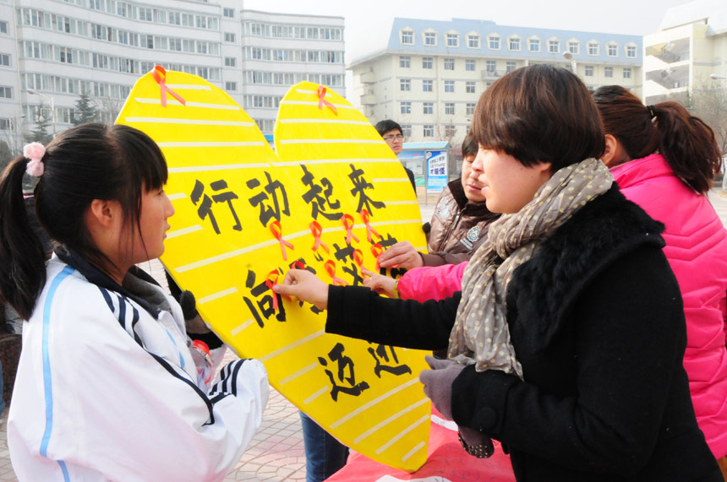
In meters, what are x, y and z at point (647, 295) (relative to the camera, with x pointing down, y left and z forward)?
(0.09, -0.47, 0.99)

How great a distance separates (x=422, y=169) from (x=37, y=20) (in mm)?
24517

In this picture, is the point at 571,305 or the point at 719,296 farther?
the point at 719,296

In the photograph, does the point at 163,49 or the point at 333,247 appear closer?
the point at 333,247

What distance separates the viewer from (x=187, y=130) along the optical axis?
4.81 ft

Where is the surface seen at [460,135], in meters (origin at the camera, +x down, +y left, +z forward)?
(-8.79, -8.05, 49.88)

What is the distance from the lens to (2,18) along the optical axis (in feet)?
106

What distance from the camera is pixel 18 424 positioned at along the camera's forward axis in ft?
3.37

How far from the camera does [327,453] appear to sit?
2.14m

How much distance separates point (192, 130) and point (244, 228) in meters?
0.27

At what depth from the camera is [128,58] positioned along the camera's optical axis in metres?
38.5

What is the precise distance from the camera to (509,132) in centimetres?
113

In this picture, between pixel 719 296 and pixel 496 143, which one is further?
pixel 719 296

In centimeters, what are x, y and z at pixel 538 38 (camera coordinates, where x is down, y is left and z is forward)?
(-1759, -1514, 5200)

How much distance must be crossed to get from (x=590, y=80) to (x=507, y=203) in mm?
56223

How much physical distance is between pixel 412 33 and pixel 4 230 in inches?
1992

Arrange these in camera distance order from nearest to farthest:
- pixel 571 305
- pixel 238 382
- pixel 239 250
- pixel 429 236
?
pixel 571 305, pixel 238 382, pixel 239 250, pixel 429 236

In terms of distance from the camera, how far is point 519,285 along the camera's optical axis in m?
1.10

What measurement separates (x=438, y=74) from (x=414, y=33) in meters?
3.81

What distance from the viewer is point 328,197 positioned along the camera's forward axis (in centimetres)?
188

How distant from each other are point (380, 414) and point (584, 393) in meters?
0.83

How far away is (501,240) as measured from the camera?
3.80 feet

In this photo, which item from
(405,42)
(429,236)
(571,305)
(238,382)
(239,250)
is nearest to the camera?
(571,305)
